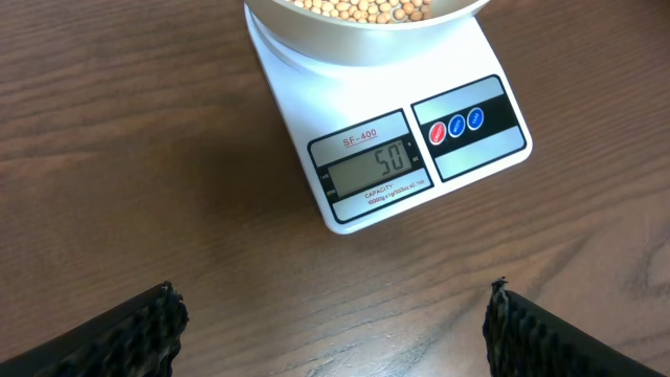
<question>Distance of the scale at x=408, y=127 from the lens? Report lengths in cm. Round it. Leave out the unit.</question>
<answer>22</answer>
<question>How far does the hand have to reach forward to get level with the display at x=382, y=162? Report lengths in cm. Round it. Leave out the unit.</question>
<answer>13</answer>
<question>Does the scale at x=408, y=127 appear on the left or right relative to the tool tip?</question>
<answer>right</answer>
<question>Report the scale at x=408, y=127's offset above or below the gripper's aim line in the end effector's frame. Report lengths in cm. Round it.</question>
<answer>up by 1</answer>
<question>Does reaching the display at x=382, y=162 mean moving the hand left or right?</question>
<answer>right</answer>
